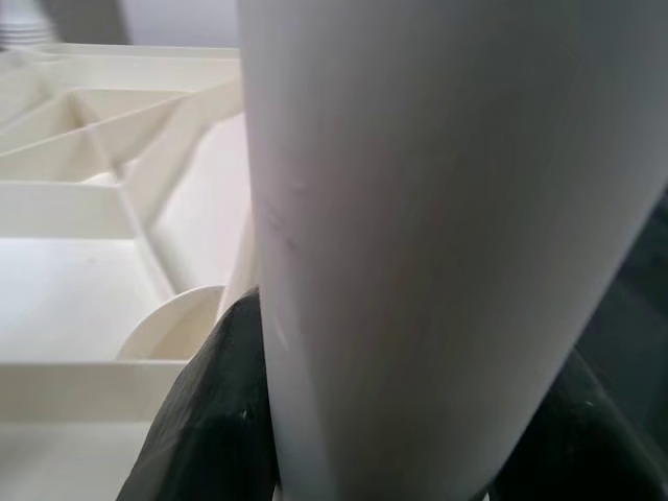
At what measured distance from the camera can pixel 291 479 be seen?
0.063 m

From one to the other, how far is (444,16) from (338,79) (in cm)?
1.2

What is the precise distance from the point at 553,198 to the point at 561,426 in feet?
0.104

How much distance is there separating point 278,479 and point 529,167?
5.7cm

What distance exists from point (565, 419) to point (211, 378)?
0.159 feet

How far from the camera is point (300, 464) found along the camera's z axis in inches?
2.36

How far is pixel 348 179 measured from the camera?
48 mm

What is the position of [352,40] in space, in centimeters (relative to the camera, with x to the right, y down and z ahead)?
(0.2, -2.1, 4.3)

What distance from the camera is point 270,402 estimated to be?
0.196 feet

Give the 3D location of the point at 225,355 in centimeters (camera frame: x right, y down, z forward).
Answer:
(-1.6, 1.6, 6.2)

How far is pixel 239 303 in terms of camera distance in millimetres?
74

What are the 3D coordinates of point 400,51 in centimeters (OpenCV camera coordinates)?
(0.7, -1.9, 4.2)

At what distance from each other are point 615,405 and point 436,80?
0.164 feet

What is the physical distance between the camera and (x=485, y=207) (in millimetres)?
47

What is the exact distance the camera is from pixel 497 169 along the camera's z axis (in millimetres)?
45

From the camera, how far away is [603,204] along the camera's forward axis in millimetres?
50

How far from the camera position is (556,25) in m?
0.039

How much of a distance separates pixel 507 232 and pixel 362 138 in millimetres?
20
